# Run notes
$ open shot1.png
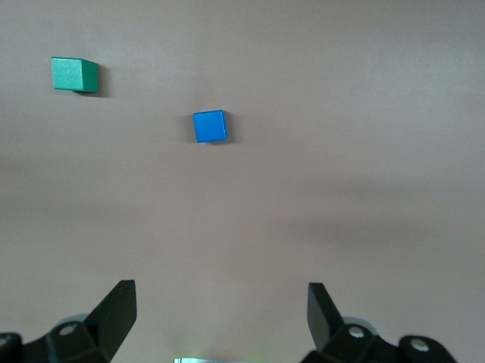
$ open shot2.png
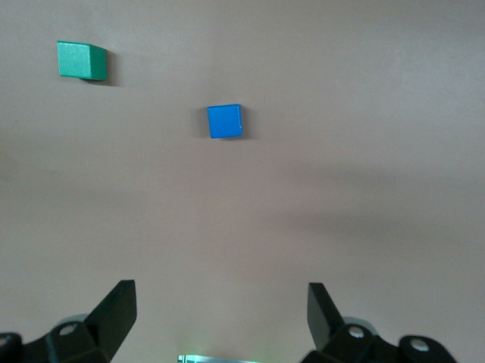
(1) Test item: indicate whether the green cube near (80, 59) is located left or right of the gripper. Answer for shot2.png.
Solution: left
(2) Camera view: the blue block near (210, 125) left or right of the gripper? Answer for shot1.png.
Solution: left
